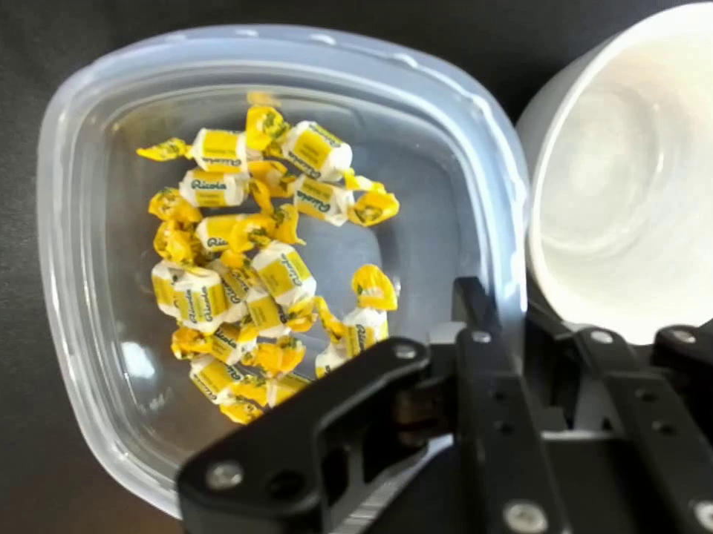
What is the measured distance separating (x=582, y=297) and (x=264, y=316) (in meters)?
0.185

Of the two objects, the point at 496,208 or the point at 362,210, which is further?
the point at 362,210

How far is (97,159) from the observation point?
0.629ft

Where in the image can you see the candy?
[234, 259]

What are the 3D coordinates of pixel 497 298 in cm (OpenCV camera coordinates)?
(4.1, 0.9, 15.5)

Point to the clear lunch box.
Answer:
(67, 297)

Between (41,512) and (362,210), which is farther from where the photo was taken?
(41,512)

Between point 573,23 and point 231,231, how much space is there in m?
0.223

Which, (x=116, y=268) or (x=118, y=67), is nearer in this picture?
(x=118, y=67)

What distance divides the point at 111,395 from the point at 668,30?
270mm

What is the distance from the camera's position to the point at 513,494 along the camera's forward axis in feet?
0.236

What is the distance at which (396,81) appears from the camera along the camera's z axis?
0.156m

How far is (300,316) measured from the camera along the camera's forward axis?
0.199 meters

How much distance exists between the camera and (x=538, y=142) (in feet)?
0.727

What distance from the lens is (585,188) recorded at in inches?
12.50

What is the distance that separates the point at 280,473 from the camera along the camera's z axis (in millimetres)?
87

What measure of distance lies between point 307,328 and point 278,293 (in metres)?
0.019

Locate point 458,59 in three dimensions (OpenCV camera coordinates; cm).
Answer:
(5.3, -10.8, 28.0)

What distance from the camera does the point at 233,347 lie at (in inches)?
7.93
